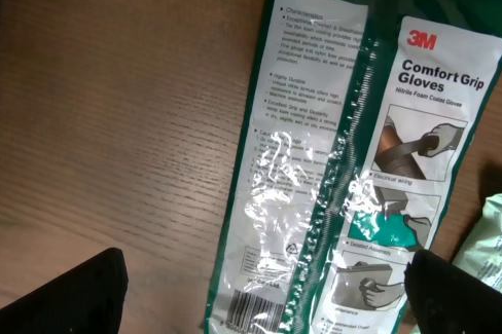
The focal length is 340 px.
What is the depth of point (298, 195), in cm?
20.3
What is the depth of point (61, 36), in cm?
20.0
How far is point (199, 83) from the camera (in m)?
0.203
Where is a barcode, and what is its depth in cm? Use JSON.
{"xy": [253, 313], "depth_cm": 22.8}
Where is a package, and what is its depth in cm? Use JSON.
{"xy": [388, 37], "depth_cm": 17.8}
